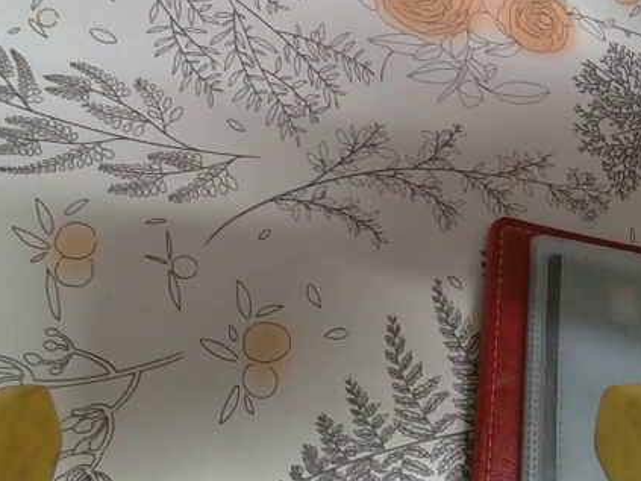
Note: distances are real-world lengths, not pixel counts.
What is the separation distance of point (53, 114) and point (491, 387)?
0.476ft

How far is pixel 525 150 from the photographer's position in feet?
0.624

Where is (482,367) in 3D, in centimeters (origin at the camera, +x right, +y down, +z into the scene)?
(4.6, 3.6, 16.9)

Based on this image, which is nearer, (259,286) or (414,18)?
(259,286)

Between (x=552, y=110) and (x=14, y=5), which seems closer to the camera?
(x=14, y=5)

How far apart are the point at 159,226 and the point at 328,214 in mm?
48

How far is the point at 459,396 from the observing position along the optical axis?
17.1cm

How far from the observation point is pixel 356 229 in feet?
0.574

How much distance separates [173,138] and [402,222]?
2.83 inches

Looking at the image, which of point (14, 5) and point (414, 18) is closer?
point (14, 5)

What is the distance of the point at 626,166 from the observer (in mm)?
196

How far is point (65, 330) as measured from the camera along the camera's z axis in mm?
156

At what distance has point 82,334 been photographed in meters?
0.157

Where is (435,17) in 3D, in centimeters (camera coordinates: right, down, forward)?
(3.9, -7.6, 19.4)

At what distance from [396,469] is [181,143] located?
0.109m

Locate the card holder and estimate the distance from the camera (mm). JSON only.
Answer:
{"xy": [502, 436], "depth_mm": 165}

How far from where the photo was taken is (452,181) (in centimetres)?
18.4

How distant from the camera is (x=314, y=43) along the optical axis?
0.605 feet
